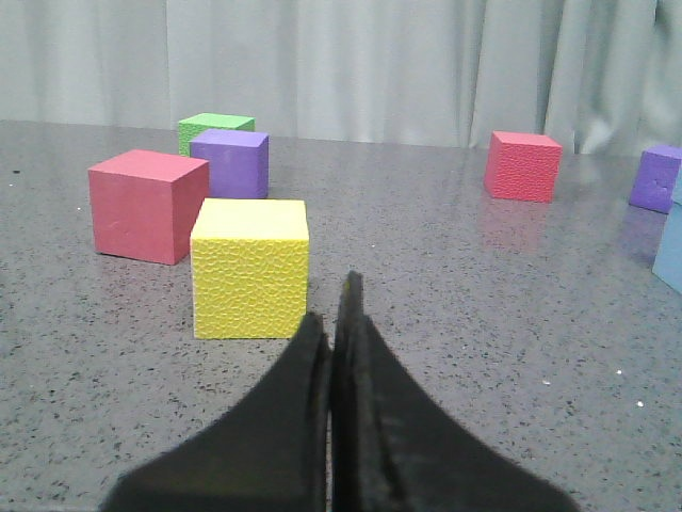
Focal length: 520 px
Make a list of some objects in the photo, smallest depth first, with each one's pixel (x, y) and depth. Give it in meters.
1. yellow cube: [249, 257]; 0.267 m
2. red cube: [145, 205]; 0.347 m
3. purple cube: [238, 160]; 0.449 m
4. green cube: [191, 127]; 0.520 m
5. red cube: [520, 166]; 0.539 m
6. purple cube: [653, 186]; 0.545 m

